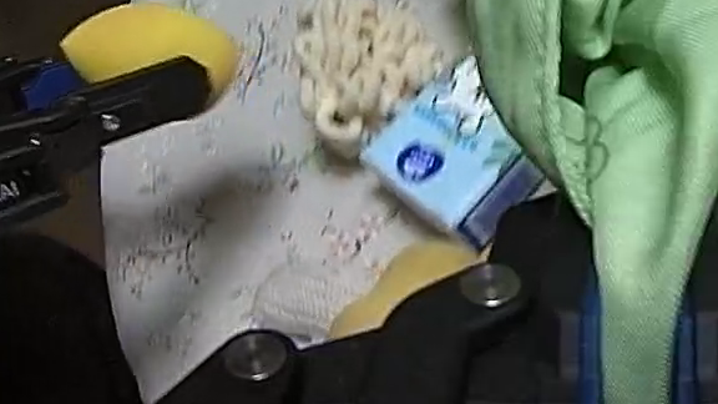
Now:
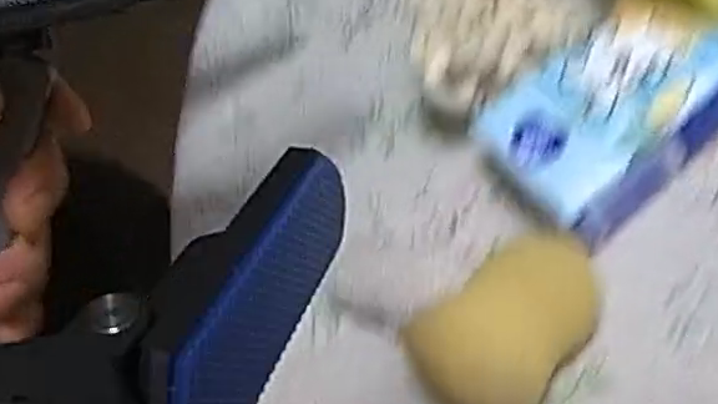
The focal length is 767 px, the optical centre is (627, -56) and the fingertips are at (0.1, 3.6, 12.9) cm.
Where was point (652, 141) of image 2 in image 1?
[516, 151]
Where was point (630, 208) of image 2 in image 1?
[503, 210]
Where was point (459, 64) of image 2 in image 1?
[345, 106]
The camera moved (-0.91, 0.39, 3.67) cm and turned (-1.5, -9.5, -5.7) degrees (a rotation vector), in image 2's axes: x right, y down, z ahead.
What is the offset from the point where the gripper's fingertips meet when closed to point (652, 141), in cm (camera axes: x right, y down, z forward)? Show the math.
Match in image 1: (516, 151)
Lens distortion: too large to triangulate
Depth: about 21.3 cm
Right of the camera = (x - centre x) * depth / focal length = (652 - 627) * 21.3 / 767 = 0.7 cm
Down from the camera = (y - centre y) * depth / focal length = (141 - (-56)) * 21.3 / 767 = 5.5 cm
From the fingertips = (right, down, depth) - fingertips = (0.7, 5.5, 21.3) - (0.1, 3.6, 12.9) = (0.6, 1.9, 8.4) cm
Is that point where the fingertips would close? no
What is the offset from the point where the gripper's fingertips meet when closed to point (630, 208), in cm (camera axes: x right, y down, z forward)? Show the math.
Match in image 1: (503, 210)
Lens distortion: too large to triangulate
Depth: about 21.7 cm
Right of the camera: about 0.1 cm
Down from the camera: about 7.8 cm
From the fingertips = (right, down, depth) - fingertips = (0.1, 7.8, 21.7) - (0.1, 3.6, 12.9) = (0.0, 4.2, 8.8) cm
Is that point where the fingertips would close? no
